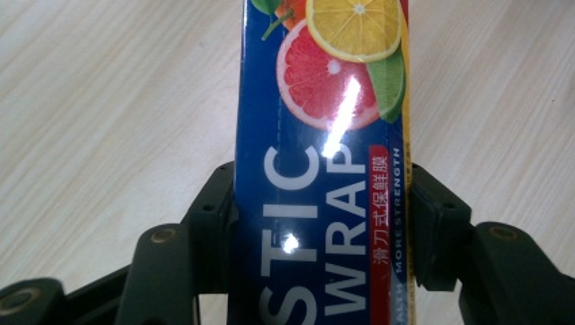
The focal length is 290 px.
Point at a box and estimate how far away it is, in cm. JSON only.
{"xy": [322, 272], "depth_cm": 6.7}
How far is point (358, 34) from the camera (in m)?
0.07
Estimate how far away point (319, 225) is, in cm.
6.8
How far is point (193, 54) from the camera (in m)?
0.17
